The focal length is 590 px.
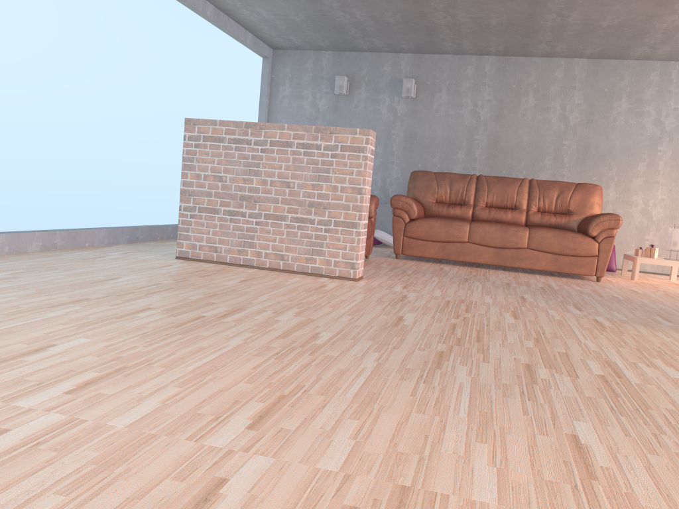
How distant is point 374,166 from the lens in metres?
7.72

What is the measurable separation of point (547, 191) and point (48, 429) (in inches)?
229

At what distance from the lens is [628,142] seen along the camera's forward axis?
6.95 meters

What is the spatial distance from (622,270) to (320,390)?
5.69 m

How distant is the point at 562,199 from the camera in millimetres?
6207

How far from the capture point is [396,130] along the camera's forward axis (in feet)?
25.0

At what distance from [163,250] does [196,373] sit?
129 inches

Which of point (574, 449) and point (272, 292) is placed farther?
point (272, 292)

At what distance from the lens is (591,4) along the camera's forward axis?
5.23 metres

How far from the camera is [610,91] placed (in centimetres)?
696

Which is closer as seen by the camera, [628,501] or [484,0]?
[628,501]

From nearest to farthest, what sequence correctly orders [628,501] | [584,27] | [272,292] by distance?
[628,501]
[272,292]
[584,27]

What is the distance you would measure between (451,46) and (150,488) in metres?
6.76

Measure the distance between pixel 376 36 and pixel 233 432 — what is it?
626cm

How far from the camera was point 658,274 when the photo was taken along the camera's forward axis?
6.98 m

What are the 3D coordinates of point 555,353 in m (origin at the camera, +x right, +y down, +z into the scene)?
(0.92, 0.42, 2.51)

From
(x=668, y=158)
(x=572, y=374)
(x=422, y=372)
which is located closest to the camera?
(x=422, y=372)

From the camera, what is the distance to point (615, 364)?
2413 millimetres

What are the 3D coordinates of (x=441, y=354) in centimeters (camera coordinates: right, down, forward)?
(40, 39, 231)

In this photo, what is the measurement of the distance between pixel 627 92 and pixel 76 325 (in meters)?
6.77

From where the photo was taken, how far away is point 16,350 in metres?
1.88

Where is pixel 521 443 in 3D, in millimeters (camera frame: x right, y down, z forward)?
(464, 481, 1498)

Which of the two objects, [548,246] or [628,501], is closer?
[628,501]
